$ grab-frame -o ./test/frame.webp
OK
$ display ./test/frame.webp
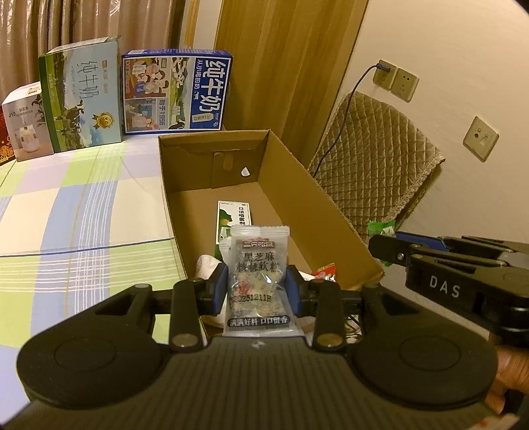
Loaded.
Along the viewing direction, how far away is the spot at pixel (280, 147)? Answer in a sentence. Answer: The spot at pixel (280, 147) sits about 43.7 cm away.
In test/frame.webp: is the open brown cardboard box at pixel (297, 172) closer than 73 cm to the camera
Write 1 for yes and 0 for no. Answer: 1
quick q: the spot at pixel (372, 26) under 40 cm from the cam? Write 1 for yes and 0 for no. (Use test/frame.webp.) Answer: 0
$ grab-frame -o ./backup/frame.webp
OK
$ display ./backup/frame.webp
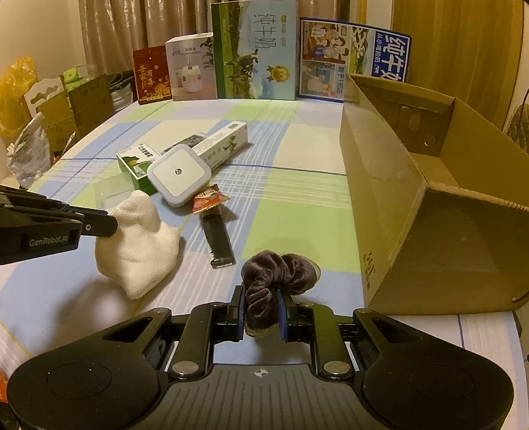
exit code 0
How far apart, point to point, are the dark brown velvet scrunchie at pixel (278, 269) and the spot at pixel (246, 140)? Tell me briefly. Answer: About 32.5 cm.
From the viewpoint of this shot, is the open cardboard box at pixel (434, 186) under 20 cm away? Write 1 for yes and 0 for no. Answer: 1
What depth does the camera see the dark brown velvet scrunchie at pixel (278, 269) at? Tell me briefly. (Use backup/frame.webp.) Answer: 14.1 cm from the camera.
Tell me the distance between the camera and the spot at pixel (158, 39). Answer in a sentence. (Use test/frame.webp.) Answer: I'd estimate 108.5 cm.
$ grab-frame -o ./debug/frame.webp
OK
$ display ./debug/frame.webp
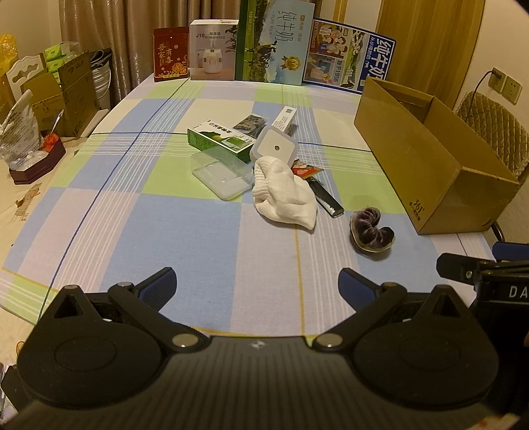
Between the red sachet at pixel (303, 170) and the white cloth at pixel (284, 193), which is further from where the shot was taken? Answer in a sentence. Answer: The red sachet is farther.
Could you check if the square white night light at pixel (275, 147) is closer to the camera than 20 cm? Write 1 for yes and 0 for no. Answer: 0
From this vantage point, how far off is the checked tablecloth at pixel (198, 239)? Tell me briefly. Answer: Looks like 28.9 cm.
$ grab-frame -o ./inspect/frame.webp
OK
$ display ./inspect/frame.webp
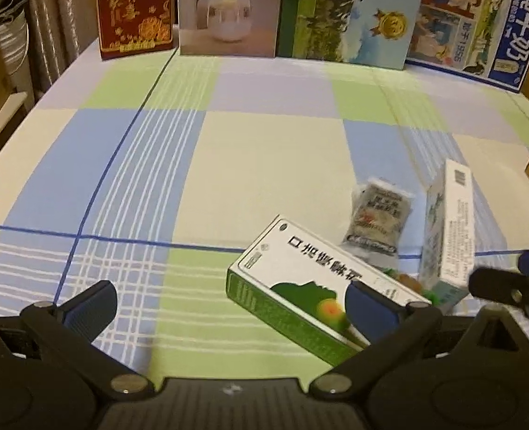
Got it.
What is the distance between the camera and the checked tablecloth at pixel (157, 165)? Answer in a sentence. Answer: I'd estimate 29.2 cm.
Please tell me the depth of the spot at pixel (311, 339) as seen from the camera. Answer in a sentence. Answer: The depth is 18.8 cm.
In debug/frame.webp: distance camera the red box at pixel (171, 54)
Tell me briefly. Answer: Close to 59.1 cm.
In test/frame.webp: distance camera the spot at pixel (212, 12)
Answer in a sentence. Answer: It's 57.8 cm away.
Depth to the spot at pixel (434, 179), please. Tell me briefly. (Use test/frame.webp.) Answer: Roughly 58.1 cm from the viewpoint.
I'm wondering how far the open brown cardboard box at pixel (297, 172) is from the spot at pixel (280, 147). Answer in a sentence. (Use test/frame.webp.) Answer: They're about 6.8 cm apart.
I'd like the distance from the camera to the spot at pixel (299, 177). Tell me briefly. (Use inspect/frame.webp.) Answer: About 29.9 cm from the camera.
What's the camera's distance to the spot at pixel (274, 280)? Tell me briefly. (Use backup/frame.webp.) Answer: Around 13.6 cm.
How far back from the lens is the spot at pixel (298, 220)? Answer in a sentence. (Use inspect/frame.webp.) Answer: That's 26.7 cm.
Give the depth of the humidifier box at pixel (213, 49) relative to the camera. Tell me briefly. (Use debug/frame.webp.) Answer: 58.9 cm from the camera.
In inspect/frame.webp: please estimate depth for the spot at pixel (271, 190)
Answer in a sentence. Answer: It's roughly 28.6 cm from the lens.
